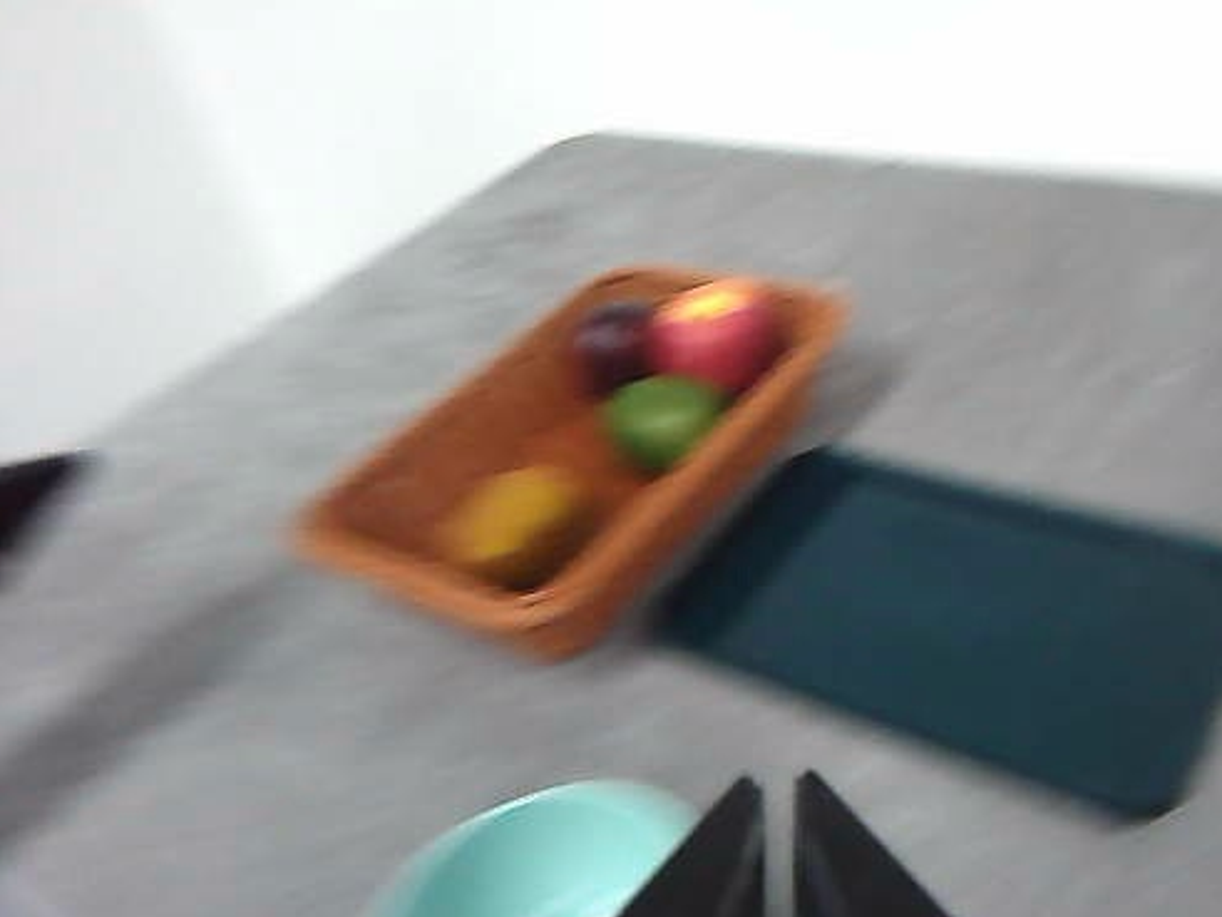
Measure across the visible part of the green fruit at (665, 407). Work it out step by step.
Physical size ≈ 5.5 cm
Edges: (622, 451), (693, 381)
Size in the image = sqrt((693 - 622)^2 + (451 - 381)^2) = 100 px
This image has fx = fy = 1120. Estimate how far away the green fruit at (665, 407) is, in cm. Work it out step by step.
Depth = focal length * physical size / size in the image = 1120 * 5.5 / 100 = 61.6 cm
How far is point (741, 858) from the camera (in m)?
0.10
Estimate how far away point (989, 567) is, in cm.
55.6
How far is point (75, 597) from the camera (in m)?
0.67
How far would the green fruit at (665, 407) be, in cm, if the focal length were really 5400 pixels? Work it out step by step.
Depth = focal length * physical size / size in the image = 5400 * 5.5 / 100 = 297.0 cm
